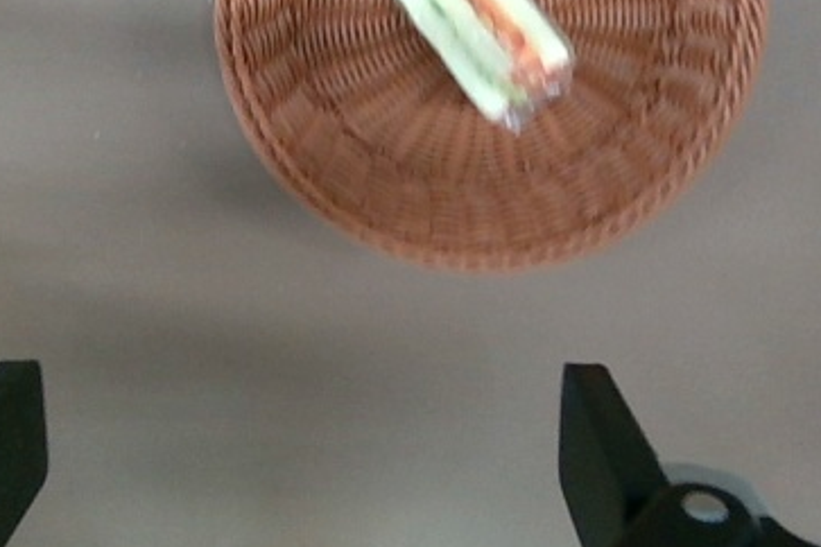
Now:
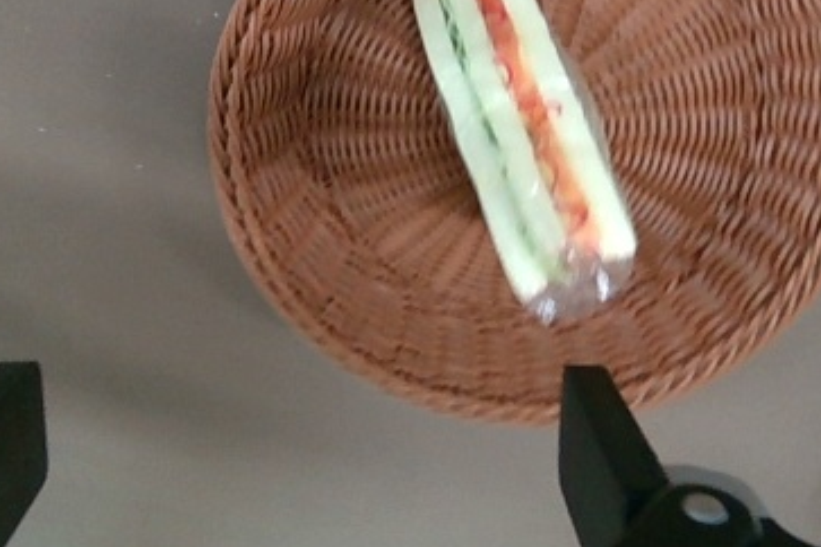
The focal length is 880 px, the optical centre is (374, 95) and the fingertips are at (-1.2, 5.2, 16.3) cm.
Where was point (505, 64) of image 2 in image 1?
out of view
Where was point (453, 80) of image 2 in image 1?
out of view
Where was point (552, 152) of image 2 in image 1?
[487, 4]
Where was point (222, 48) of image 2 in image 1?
[218, 14]
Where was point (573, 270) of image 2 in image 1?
[524, 84]
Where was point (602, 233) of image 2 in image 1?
[540, 50]
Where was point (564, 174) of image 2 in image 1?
[500, 17]
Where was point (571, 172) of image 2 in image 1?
[504, 14]
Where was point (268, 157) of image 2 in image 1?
[279, 96]
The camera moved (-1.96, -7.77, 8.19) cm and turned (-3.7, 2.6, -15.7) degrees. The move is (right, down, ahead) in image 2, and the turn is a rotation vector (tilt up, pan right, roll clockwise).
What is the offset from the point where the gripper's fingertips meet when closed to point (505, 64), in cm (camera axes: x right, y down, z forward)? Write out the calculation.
Match in image 1: out of view, so can't triangulate
Estimated depth: about 35.5 cm
Right of the camera = (x - centre x) * depth / focal length = (505 - 374) * 35.5 / 880 = 5.3 cm
Down from the camera = (y - centre y) * depth / focal length = (64 - 95) * 35.5 / 880 = -1.3 cm
From the fingertips = (right, down, depth) - fingertips = (5.3, -1.3, 35.5) - (-1.2, 5.2, 16.3) = (6.5, -6.5, 19.2) cm
Between the fingers? no
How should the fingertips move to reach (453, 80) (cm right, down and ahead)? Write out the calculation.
Match in image 1: out of view, so can't triangulate
Estimated depth: about 36.4 cm
Right of the camera = (x - centre x) * depth / focal length = (453 - 374) * 36.4 / 880 = 3.3 cm
Down from the camera = (y - centre y) * depth / focal length = (80 - 95) * 36.4 / 880 = -0.6 cm
From the fingertips = (right, down, depth) - fingertips = (3.3, -0.6, 36.4) - (-1.2, 5.2, 16.3) = (4.5, -5.8, 20.1) cm
Between the fingers? no
